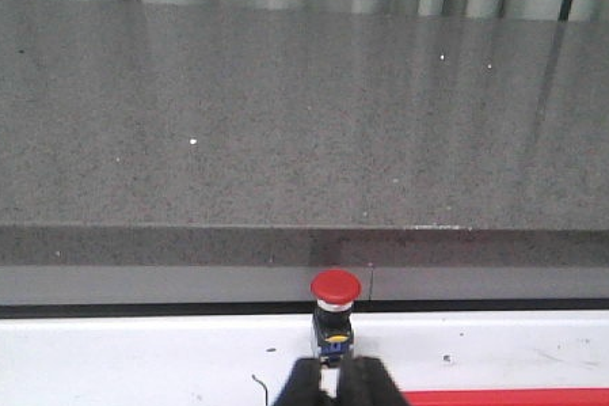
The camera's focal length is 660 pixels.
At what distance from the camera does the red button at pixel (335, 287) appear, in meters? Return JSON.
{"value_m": 0.509}

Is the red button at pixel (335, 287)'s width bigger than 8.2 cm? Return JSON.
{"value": false}

